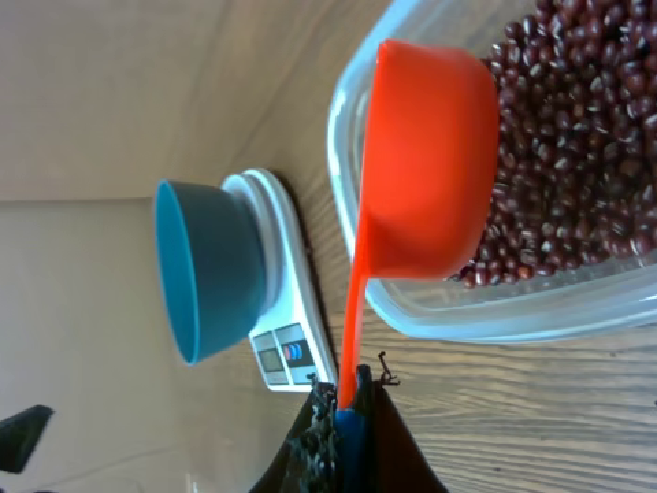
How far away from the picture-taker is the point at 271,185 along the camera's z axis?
40.5cm

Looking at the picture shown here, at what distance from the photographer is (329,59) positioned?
336 mm

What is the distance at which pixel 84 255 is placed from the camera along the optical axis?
1.083 m

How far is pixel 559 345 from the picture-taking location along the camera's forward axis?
0.629 feet

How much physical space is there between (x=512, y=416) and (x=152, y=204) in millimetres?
1103

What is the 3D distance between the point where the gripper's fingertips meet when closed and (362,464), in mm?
26

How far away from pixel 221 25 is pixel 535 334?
54.8cm

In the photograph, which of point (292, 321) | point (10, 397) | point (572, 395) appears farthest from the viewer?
point (10, 397)

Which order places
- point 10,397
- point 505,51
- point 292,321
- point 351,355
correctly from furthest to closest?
point 10,397 → point 292,321 → point 505,51 → point 351,355

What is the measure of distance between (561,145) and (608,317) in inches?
2.86

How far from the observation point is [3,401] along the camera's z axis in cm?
97.9

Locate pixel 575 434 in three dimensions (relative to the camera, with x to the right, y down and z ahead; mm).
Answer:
(110, 84, 189)

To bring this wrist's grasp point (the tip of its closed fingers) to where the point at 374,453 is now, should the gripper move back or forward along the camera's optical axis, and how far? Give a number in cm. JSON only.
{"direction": "back", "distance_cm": 3.1}

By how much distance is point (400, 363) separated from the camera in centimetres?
29.8

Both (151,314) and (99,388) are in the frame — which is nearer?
(99,388)

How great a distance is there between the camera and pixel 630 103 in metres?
0.131

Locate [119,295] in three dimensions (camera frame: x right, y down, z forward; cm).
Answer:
(-49.8, 11.7, 110.6)

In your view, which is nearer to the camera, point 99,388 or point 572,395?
point 572,395

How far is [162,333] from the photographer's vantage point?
1.136 meters

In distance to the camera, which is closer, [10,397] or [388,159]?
[388,159]

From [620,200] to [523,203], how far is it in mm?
34

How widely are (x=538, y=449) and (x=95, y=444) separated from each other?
1090 millimetres

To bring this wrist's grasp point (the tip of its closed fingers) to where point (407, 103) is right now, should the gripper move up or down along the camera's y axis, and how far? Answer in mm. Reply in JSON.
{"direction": "up", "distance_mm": 65}

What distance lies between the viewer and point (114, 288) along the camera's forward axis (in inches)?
43.44

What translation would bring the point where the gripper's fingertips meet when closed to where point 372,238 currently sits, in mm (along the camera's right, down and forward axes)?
(3, -36, 2)

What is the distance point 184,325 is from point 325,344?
168 mm

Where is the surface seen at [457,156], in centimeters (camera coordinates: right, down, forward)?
(2.8, -1.9, 9.3)
